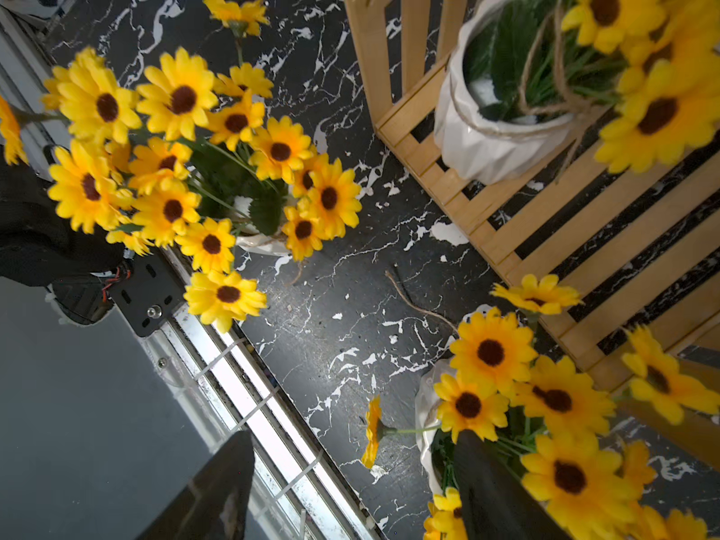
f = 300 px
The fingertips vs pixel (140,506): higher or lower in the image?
The fingertips are higher in the image.
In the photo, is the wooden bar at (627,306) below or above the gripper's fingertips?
In the photo, the wooden bar at (627,306) is above the gripper's fingertips.
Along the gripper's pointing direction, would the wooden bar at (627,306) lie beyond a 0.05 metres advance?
Yes.
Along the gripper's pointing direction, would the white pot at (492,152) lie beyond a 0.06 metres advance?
Yes.
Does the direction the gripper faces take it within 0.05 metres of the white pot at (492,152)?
No.
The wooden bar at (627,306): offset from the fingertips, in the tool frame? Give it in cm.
You'd move 20.9 centimetres to the right, 3.8 centimetres down and 13.7 centimetres forward.
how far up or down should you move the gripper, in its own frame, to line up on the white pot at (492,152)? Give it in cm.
The up/down move of the end effector in its own frame that lines it up with the white pot at (492,152) is 6.6 centimetres up.
